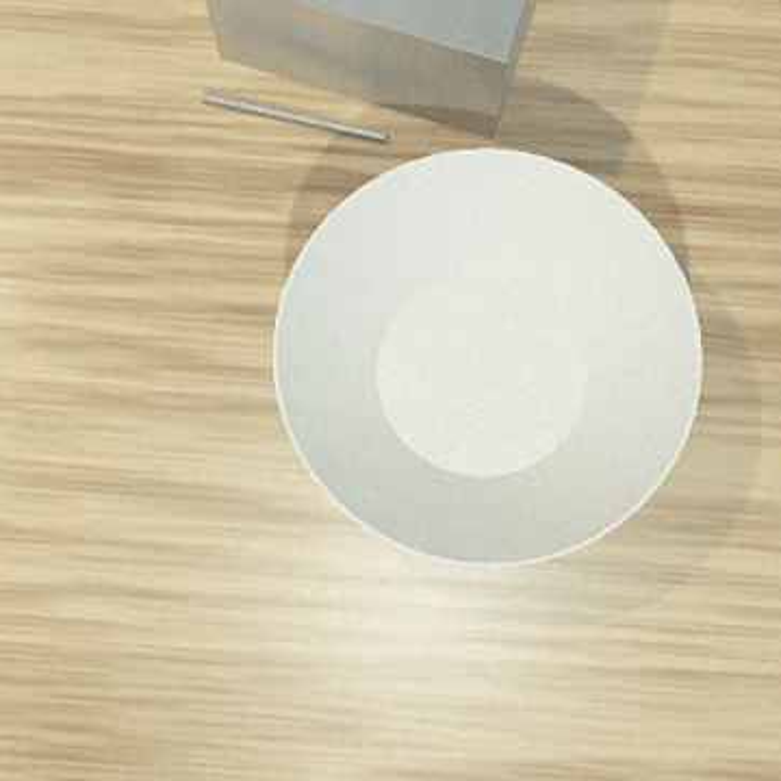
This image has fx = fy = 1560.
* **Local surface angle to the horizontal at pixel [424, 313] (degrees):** 0
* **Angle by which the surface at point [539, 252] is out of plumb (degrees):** 47
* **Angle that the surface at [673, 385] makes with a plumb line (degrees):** 44
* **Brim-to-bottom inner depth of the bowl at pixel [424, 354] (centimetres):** 2.8
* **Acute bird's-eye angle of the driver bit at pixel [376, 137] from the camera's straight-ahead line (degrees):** 77
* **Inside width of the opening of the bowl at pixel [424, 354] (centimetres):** 12.2
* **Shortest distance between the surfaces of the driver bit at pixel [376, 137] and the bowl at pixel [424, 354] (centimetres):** 3.6
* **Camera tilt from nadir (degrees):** 12
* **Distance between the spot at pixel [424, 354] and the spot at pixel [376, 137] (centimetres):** 7.3
